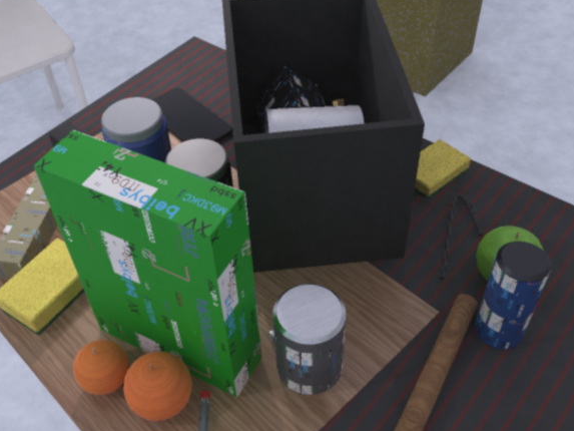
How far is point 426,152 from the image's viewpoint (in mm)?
970

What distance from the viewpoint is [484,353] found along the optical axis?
776 millimetres

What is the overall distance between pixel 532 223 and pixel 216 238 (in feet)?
1.704

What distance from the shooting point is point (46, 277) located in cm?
82.0

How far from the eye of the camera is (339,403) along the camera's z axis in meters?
0.736

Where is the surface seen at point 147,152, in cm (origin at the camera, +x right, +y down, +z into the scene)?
(-18.5, -8.3, 88.7)

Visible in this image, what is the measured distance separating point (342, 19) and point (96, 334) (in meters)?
0.532

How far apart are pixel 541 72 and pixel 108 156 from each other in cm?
227.3

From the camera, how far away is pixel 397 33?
2.367 meters

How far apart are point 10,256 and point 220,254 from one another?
0.396 m

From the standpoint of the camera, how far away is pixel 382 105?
0.862 m

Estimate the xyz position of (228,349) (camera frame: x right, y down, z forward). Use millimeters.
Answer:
(-58, 133, 668)

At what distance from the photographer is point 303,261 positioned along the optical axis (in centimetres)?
85.4

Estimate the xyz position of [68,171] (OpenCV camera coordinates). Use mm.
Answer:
(-197, -39, 599)

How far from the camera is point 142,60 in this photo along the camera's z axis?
2.683m

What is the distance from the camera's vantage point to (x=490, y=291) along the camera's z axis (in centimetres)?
72.9
